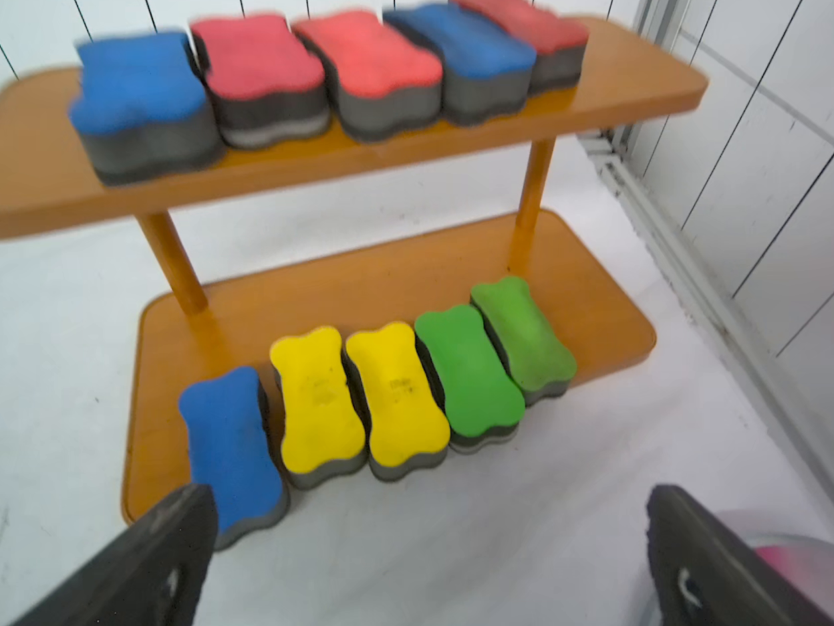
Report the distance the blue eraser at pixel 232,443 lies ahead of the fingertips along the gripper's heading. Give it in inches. 3.2in
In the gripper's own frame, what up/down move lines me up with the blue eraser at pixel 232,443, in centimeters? down 7.4cm
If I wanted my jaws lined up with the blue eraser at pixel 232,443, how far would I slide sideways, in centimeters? left 9.0cm
